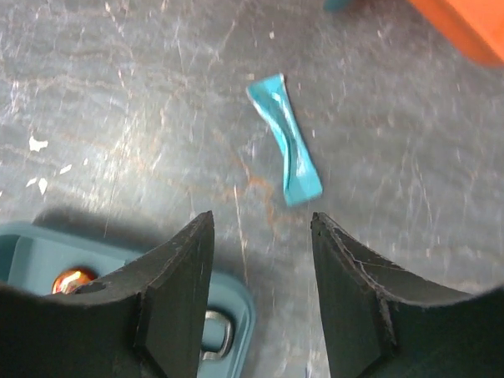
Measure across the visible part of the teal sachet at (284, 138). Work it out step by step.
Real span ≈ 7.6 cm
Edges: (263, 78), (306, 200)
Span in pixels = sqrt((306 - 263)^2 + (200 - 78)^2) = 129 px
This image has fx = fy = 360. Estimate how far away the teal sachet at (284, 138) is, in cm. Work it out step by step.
Distance from the camera = focal length * real span / span in pixels = 360 * 7.6 / 129 = 21.2 cm
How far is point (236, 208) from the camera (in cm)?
22.0
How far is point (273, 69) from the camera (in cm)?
21.4
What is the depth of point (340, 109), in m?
0.217
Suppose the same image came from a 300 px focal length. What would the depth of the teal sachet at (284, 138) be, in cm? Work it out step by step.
Distance from the camera = focal length * real span / span in pixels = 300 * 7.6 / 129 = 17.7 cm
